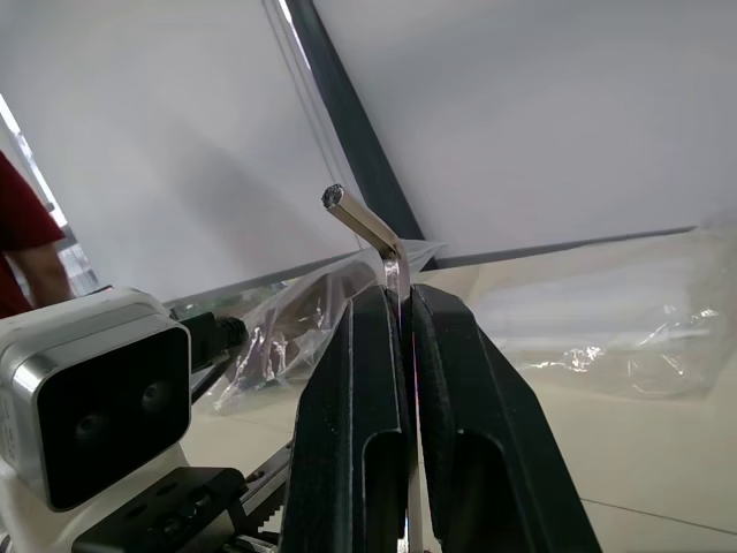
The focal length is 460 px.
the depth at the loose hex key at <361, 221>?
8.7 cm
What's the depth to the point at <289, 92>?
82.8 cm
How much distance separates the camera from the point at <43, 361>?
10.2 cm
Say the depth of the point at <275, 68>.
81.8 cm
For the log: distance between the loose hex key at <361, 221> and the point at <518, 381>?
4.0 cm
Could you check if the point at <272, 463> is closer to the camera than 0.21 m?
yes
